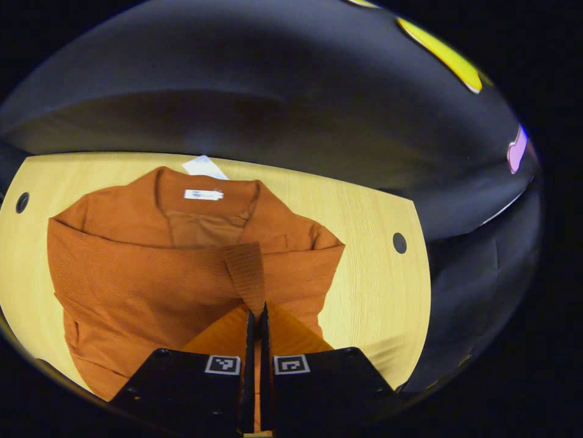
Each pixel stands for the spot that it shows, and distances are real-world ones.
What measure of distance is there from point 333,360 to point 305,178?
0.332 metres

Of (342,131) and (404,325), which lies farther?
(404,325)

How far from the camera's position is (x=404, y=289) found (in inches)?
14.13

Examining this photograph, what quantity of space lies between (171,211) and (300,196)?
21.1cm

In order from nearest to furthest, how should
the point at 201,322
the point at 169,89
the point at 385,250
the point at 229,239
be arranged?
the point at 169,89 → the point at 201,322 → the point at 229,239 → the point at 385,250

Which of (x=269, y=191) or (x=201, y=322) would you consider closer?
(x=201, y=322)

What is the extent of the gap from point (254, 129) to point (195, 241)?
0.188m

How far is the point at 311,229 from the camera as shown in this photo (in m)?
0.301

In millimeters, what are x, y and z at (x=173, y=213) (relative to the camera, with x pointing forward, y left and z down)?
(240, 168, -9)

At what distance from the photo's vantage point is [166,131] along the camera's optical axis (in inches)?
7.68

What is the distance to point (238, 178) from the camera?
299 millimetres

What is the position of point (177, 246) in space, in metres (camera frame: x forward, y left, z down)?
(0.225, 0.151, 0.041)

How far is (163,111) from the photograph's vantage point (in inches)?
6.12

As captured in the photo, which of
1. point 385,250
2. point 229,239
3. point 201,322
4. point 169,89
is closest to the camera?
point 169,89

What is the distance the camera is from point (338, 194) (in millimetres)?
377

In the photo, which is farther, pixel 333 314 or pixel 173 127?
pixel 333 314

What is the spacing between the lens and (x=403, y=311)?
333 millimetres

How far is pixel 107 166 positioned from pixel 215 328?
1.128 feet

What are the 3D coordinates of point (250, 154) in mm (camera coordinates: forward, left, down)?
(288, 62, -117)

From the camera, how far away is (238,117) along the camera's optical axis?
0.641ft

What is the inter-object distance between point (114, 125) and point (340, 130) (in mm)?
306

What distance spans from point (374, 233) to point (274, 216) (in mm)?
221

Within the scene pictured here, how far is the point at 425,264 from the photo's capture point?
0.432 metres
